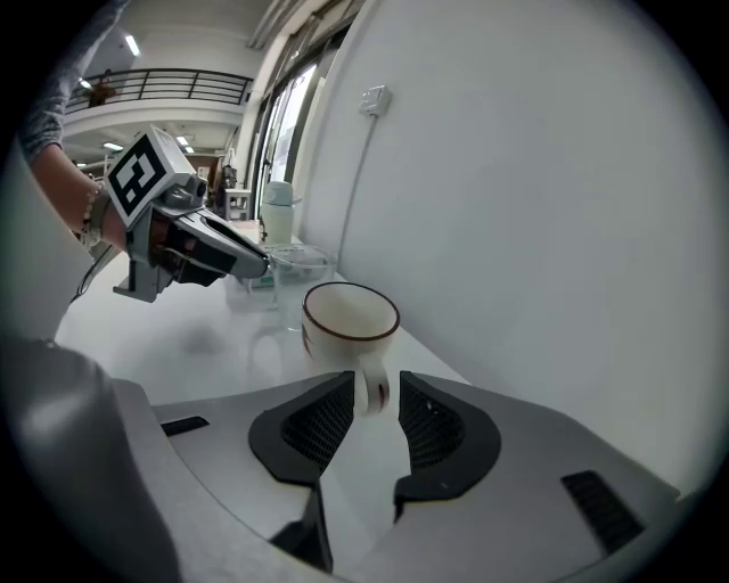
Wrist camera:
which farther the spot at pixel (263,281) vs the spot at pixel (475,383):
the spot at pixel (475,383)
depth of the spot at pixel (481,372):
309 mm
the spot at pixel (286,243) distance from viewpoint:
395 mm
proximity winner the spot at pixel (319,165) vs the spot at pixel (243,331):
the spot at pixel (243,331)
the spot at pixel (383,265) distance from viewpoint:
456 mm
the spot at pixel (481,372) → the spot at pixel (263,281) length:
463 mm
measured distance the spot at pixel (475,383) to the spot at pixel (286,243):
549 mm
